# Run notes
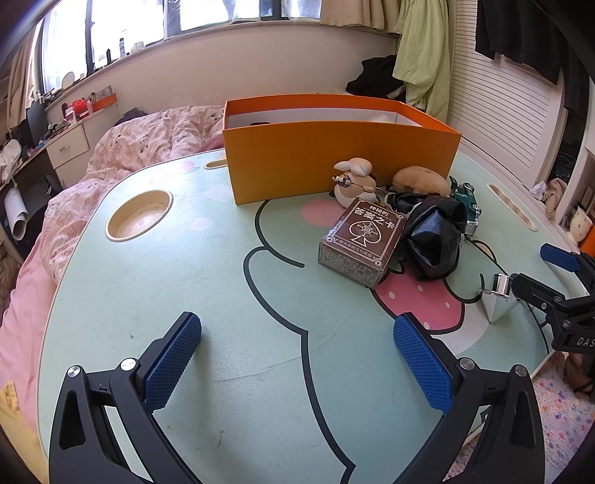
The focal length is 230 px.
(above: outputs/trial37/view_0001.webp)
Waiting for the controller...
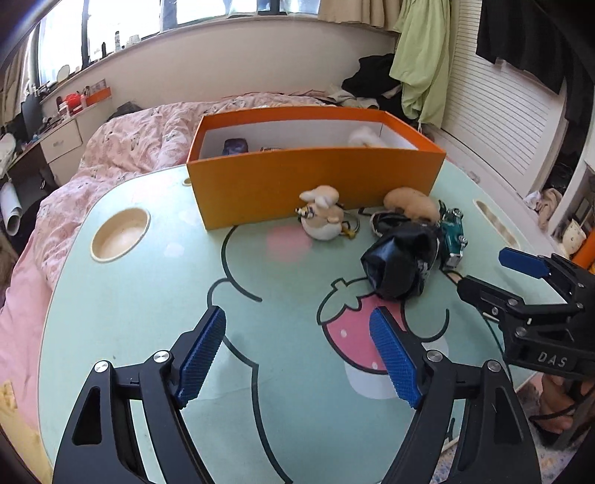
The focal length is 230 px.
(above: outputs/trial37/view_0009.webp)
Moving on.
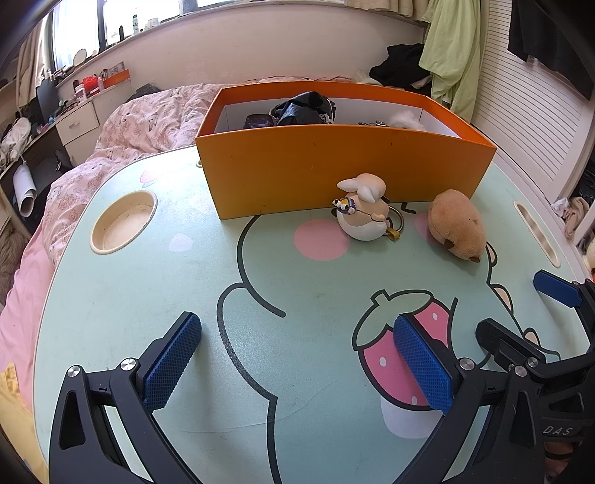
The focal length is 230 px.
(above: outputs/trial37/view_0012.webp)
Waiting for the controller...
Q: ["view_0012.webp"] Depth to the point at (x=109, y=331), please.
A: Estimated at 10.5 centimetres.
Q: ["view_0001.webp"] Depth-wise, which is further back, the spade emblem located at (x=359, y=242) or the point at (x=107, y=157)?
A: The point at (x=107, y=157), I'd say.
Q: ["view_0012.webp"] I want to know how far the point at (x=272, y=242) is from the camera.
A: I'd say 14.4 centimetres.
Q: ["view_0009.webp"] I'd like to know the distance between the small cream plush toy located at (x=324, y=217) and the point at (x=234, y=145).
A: Looks like 13.5 centimetres.
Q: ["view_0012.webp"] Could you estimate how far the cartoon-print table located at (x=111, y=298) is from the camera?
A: The cartoon-print table located at (x=111, y=298) sits about 11.9 centimetres away.
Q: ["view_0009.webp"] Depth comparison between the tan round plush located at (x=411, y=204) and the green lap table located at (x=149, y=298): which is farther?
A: The tan round plush, I'd say.
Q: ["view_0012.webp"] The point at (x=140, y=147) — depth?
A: 58.4 centimetres, roughly.
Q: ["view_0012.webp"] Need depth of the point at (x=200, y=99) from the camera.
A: It's 60.1 centimetres away.
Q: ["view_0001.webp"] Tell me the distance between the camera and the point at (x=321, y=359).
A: The depth is 10.9 centimetres.
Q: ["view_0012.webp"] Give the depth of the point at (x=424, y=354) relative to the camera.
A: About 7.3 centimetres from the camera.
